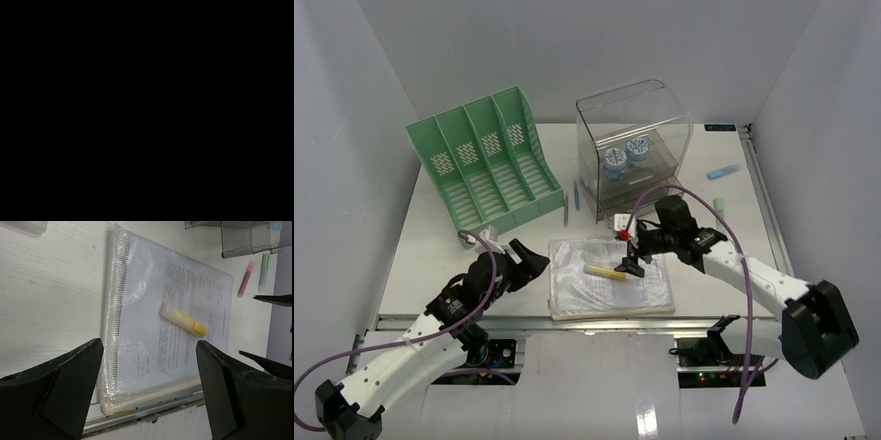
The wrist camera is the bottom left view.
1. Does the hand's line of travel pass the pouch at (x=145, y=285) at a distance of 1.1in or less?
no
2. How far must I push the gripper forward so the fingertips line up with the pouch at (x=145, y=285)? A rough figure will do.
5in in the pointing direction.
